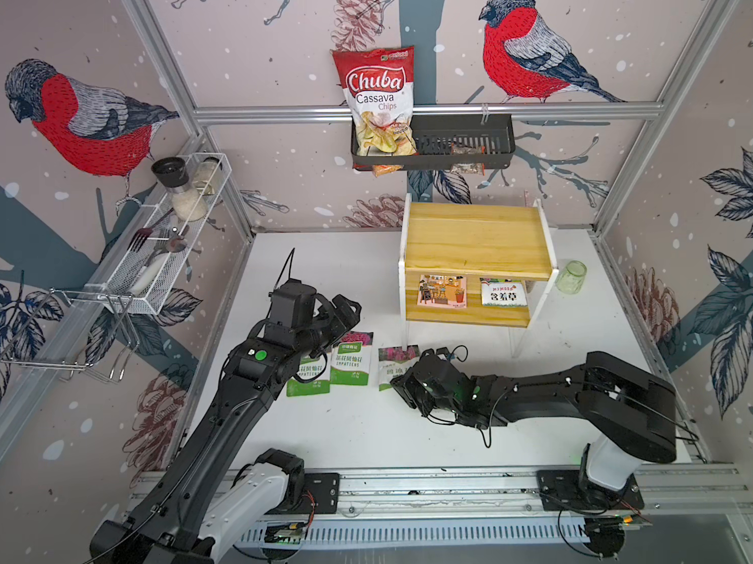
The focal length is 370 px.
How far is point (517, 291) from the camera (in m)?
0.874
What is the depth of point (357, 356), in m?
0.943
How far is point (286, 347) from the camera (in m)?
0.560
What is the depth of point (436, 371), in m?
0.652
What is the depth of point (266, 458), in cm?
65.8
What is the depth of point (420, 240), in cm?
75.6
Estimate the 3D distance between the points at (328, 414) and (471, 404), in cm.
38.1
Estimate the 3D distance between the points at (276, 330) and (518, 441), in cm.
60.3
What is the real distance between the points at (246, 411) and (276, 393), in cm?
6.7
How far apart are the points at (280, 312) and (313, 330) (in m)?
0.092
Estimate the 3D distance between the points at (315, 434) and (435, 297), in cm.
40.9
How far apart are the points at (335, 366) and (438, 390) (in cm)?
35.6
